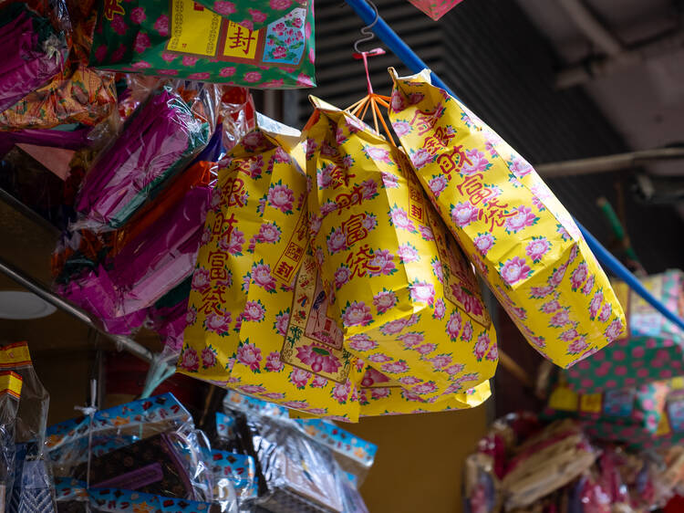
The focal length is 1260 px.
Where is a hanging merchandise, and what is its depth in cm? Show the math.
Location: (393, 271)
Edge pixels: (316, 99), (450, 405)
Apparent size = √((450 - 316)² + (405 - 99)²) = 334 px
Actual size ≈ 40.0 cm
Distance = focal length · actual size / apparent size = 1260 · 40.0 / 334 = 150.9 cm
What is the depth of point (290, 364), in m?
1.551
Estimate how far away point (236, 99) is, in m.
1.892
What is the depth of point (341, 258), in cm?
148.9
